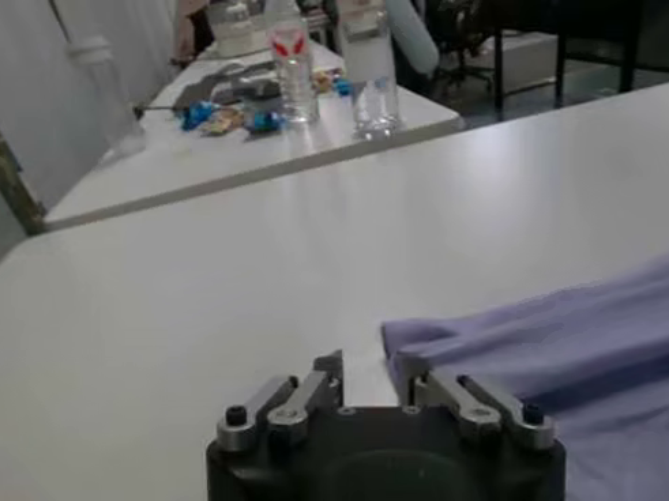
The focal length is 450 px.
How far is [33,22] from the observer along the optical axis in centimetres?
220.7

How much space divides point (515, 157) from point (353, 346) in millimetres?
310

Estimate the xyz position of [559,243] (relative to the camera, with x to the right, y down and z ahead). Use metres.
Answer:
(0.169, -0.006, 0.329)

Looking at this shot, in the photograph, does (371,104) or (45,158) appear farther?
(45,158)

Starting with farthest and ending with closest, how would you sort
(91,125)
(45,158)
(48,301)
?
(91,125), (45,158), (48,301)

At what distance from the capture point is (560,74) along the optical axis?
3.059m

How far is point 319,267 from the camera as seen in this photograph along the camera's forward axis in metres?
0.364

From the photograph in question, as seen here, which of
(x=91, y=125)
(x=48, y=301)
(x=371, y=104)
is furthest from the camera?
(x=91, y=125)

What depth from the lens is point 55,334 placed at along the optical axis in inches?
14.01

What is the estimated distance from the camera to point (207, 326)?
1.071ft

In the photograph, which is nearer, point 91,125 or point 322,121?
point 322,121

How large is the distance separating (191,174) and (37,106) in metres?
1.905

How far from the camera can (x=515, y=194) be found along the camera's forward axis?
407 millimetres

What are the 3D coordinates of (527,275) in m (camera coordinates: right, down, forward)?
(0.134, 0.017, 0.304)

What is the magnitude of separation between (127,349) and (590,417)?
294 mm

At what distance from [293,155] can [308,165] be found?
0.028m

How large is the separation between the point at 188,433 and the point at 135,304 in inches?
6.35

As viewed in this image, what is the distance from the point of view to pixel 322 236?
0.409m

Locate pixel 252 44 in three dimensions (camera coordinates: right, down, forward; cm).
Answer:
(-34.8, -88.1, 192.0)

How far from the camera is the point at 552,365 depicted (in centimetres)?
23.9

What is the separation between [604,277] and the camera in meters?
0.286

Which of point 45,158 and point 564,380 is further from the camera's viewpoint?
point 45,158

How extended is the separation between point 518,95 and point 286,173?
3.132 metres
